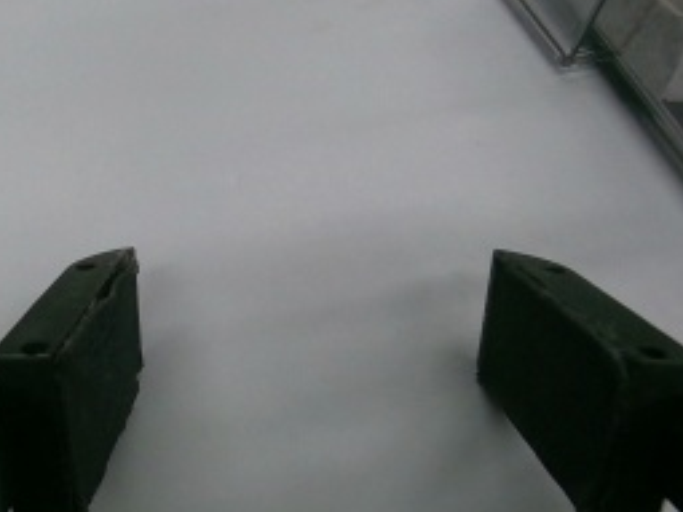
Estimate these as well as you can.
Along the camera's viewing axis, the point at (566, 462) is 76 millimetres out.
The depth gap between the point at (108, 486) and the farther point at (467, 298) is 26 millimetres.
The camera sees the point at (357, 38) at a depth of 156 millimetres.
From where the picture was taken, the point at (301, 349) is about 111 millimetres away.
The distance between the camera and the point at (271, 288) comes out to 117 millimetres.
